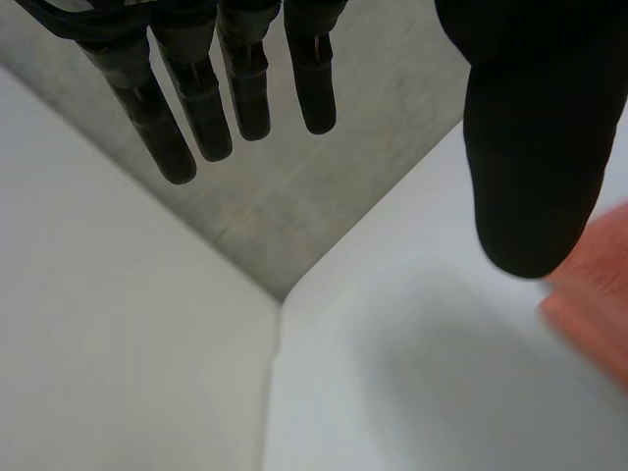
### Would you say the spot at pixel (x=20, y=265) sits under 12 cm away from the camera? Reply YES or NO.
NO

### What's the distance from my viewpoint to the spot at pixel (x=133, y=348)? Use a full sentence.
From the lens, the spot at pixel (x=133, y=348) is about 31.7 cm away.

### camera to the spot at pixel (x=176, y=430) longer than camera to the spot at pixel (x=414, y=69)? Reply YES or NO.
NO

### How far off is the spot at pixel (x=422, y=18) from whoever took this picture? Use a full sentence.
The range from the camera to the spot at pixel (x=422, y=18) is 51.0 cm.

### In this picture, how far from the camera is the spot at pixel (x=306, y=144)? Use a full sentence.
The spot at pixel (x=306, y=144) is at a depth of 55.1 cm.

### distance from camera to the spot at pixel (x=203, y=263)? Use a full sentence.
Seen from the camera, the spot at pixel (x=203, y=263) lies at a depth of 52.5 cm.

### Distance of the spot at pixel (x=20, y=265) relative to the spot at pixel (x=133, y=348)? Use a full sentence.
The distance of the spot at pixel (x=133, y=348) from the spot at pixel (x=20, y=265) is about 10.8 cm.

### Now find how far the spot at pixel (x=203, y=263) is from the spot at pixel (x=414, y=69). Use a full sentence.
Measured point to point, the spot at pixel (x=414, y=69) and the spot at pixel (x=203, y=263) are 39.4 cm apart.

